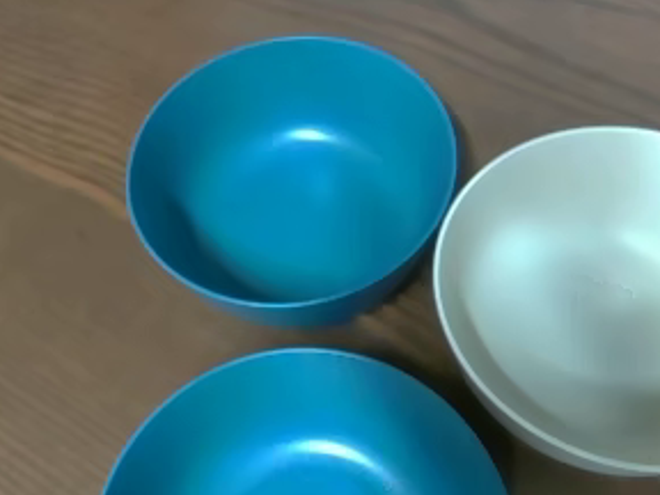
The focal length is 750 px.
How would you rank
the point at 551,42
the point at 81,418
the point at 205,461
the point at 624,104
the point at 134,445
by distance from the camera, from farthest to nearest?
the point at 551,42 → the point at 624,104 → the point at 81,418 → the point at 205,461 → the point at 134,445

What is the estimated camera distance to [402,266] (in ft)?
1.19

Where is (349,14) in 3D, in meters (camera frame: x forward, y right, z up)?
(0.520, 0.012, 0.160)

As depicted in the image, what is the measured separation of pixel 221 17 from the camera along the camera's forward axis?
0.53m

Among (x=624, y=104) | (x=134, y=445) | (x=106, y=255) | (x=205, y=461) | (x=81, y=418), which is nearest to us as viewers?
(x=134, y=445)

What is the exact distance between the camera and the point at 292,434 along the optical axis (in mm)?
355

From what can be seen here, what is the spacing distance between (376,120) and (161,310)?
164 mm

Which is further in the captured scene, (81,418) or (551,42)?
(551,42)

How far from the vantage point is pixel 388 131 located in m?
0.43

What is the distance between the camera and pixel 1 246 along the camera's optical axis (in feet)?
1.45

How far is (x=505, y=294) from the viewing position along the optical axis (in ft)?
1.31

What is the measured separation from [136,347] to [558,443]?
224 mm

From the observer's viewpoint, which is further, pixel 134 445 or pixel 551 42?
pixel 551 42

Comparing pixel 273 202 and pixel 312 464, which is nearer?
pixel 312 464

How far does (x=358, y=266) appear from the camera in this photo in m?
0.42

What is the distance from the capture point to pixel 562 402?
372 mm

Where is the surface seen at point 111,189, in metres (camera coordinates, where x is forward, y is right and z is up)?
(0.458, -0.137, 0.036)

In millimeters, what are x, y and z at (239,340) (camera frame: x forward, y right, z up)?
(400, -50, -50)

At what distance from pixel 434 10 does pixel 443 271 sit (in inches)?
9.51

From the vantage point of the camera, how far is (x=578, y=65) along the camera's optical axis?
48.2 cm

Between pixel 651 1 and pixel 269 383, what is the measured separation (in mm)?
366

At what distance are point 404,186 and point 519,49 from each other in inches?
5.40

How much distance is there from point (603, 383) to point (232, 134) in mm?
247
